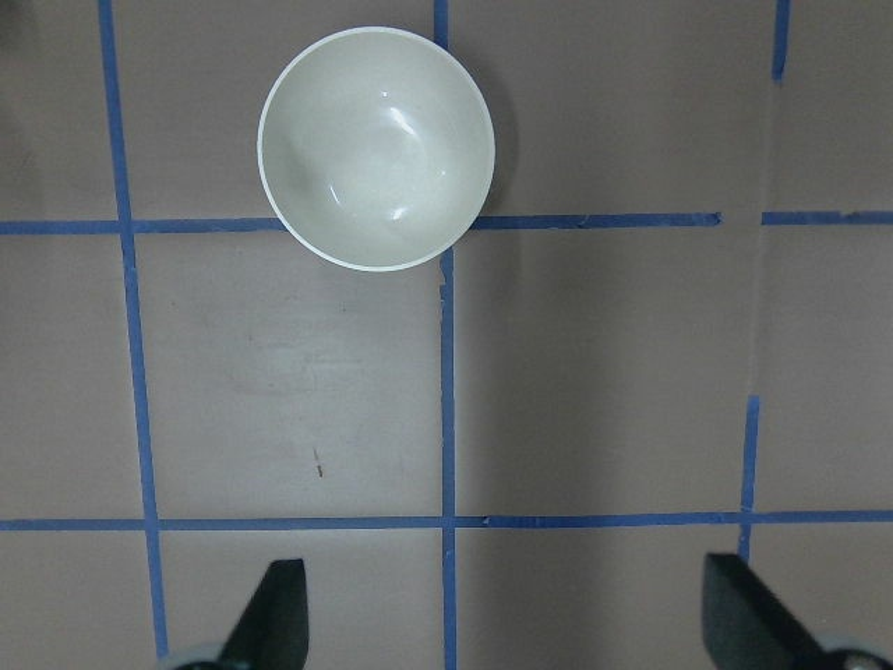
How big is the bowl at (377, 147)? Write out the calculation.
Real span ~ 15.6 cm
Opposite edges: (376, 27), (376, 270)
Span in pixels = 270 - 27 = 243 px
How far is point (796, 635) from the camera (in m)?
0.110
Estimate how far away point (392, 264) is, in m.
0.444
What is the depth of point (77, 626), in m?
0.570
